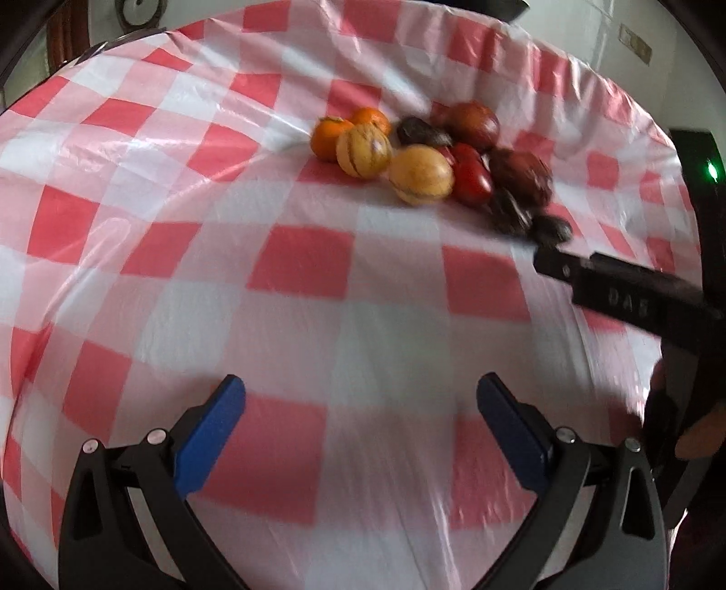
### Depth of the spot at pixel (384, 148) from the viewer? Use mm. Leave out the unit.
193

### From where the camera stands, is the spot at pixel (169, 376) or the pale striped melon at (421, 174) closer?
spot at pixel (169, 376)

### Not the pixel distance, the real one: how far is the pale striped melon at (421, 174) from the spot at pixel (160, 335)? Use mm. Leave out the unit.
190

